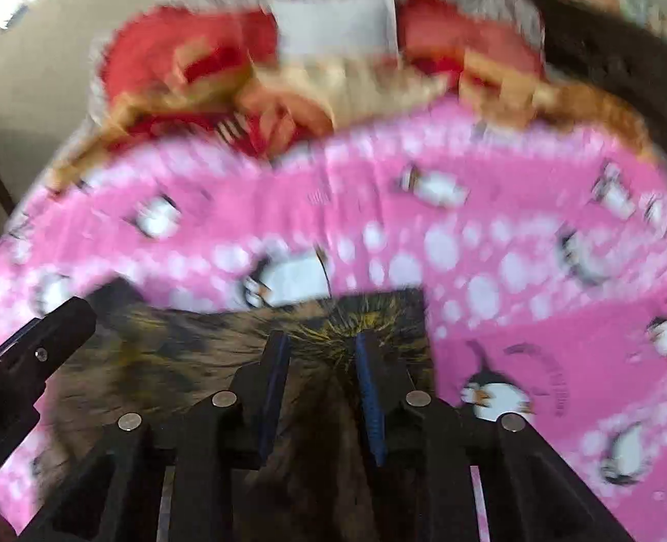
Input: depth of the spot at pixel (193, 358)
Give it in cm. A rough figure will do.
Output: 15 cm
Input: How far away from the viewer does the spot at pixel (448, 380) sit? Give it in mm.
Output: 149 mm
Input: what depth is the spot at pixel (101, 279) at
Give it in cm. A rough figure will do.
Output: 18 cm
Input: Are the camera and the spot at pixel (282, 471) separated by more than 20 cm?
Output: no
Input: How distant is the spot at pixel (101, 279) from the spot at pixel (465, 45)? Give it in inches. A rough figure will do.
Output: 31 in
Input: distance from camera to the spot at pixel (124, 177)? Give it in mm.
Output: 222 mm
